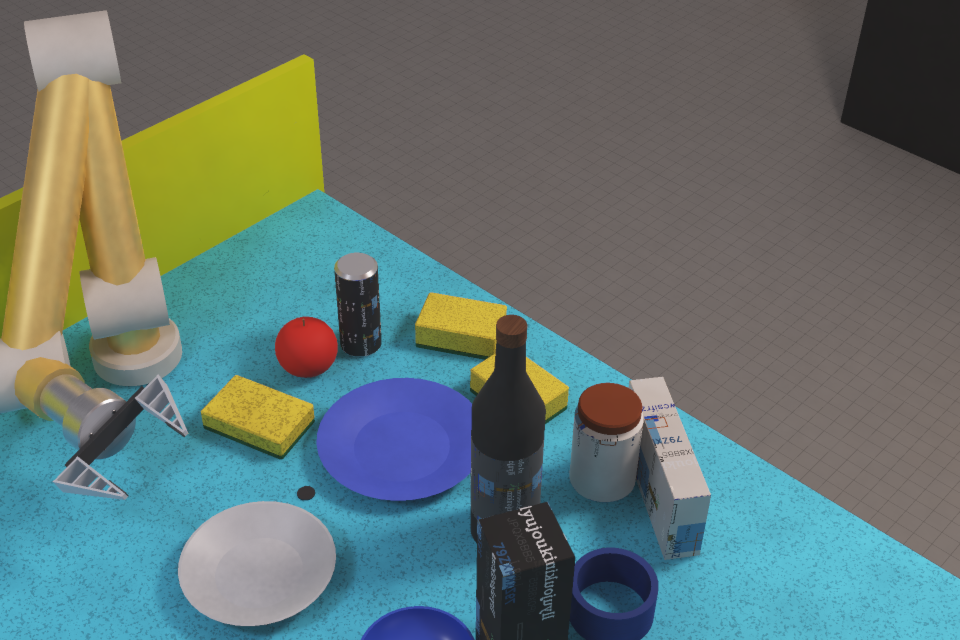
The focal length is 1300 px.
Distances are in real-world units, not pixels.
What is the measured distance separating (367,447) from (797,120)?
2.416 metres

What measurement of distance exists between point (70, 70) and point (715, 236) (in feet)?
6.680

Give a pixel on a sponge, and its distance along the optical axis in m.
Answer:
(258, 417), 1.530 m

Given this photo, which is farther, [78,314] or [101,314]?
[78,314]

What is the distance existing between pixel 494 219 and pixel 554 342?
159.2 centimetres

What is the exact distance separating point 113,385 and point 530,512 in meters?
0.646

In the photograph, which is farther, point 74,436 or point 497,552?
point 74,436

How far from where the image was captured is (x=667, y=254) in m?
3.147

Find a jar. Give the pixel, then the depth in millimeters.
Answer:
(606, 442), 1404 millimeters

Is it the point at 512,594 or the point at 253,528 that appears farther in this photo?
the point at 253,528

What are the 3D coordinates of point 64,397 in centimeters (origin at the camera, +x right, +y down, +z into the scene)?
(-45.4, 8.5, 141.8)

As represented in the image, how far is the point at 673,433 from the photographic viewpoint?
1.421m

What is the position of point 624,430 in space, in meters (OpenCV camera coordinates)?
(0.156, 0.119, 1.400)

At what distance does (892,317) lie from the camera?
9.777 ft

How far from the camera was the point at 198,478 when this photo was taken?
1496mm

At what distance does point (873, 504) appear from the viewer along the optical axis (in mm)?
2554

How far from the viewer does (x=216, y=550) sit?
1.407 meters

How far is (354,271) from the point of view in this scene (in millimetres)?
1572

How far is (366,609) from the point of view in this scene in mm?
1361
